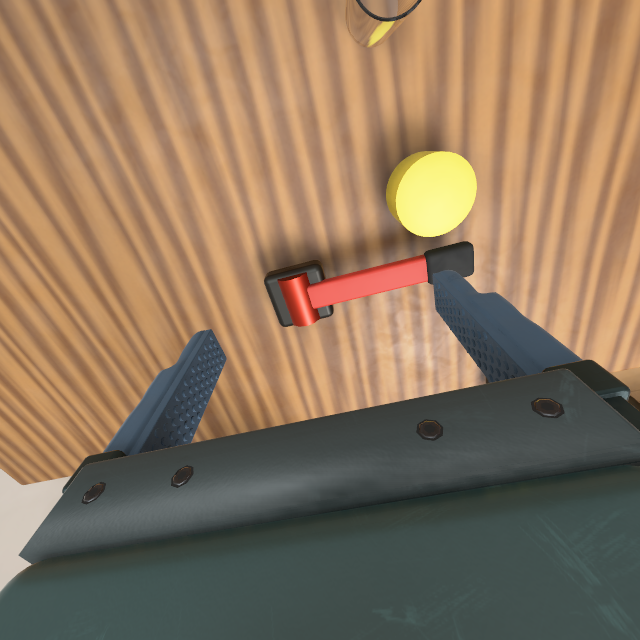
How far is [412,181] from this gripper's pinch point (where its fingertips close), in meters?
0.197

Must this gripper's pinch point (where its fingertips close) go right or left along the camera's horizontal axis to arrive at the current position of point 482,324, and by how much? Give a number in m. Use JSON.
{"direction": "right", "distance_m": 0.052}

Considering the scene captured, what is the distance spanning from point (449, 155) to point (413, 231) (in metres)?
0.071

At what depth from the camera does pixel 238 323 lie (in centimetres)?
41.9

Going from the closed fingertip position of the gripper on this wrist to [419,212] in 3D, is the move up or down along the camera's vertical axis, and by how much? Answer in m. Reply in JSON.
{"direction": "up", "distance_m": 0.103}

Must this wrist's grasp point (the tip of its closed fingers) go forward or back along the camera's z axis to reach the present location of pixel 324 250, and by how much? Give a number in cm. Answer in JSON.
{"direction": "forward", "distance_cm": 21.6}

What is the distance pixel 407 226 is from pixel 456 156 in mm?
71

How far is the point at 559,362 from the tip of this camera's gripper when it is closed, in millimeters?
97

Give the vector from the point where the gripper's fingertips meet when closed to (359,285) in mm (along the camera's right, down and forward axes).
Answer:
(43, -38, 185)

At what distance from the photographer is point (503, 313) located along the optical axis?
10.1cm

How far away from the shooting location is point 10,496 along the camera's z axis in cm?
130.5

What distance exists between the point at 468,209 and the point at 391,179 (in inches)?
3.25

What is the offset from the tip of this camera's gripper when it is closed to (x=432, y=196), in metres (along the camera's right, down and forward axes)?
(0.104, -0.115, 0.131)

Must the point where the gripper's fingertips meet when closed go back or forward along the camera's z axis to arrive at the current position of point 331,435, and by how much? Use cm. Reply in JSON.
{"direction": "back", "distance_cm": 9.2}

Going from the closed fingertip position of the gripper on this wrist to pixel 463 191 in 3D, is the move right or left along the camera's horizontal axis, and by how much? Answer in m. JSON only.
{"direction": "right", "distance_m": 0.132}

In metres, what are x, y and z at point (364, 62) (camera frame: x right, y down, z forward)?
(0.041, -0.240, 0.282)

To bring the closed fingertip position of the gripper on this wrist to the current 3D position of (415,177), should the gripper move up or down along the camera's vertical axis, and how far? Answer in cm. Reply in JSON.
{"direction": "up", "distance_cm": 13.0}

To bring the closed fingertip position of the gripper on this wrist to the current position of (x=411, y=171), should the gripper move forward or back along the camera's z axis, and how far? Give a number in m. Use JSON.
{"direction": "forward", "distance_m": 0.124}

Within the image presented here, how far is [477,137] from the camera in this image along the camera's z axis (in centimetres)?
31.2

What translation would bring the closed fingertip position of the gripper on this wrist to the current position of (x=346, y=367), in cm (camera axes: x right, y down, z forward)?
(3.9, 7.2, 30.5)
